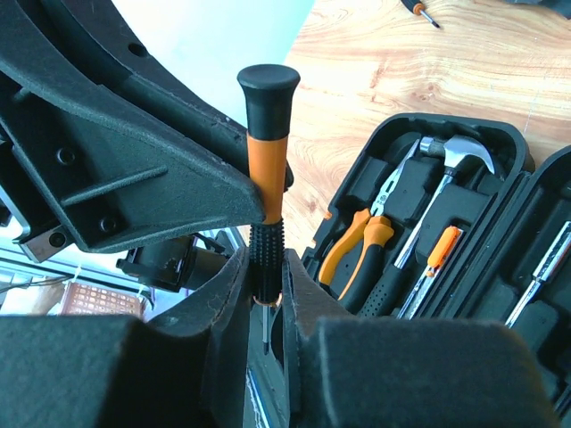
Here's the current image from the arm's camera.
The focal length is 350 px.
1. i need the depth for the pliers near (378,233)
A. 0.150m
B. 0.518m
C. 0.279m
C.
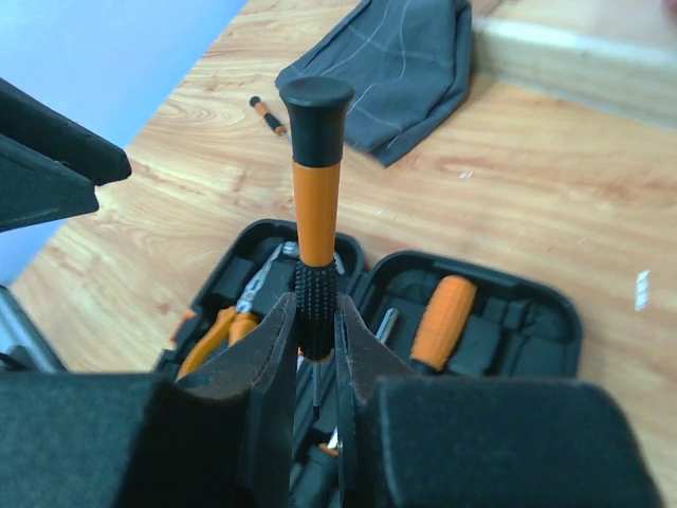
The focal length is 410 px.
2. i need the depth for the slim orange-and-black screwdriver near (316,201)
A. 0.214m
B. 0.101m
B.
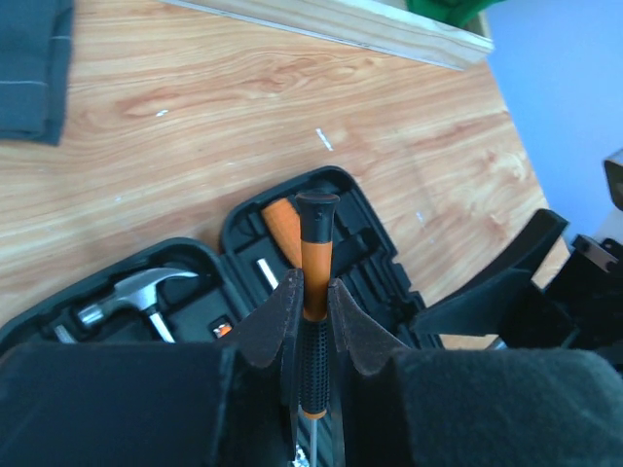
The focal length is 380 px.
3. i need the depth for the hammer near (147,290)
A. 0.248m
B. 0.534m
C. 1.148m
A.
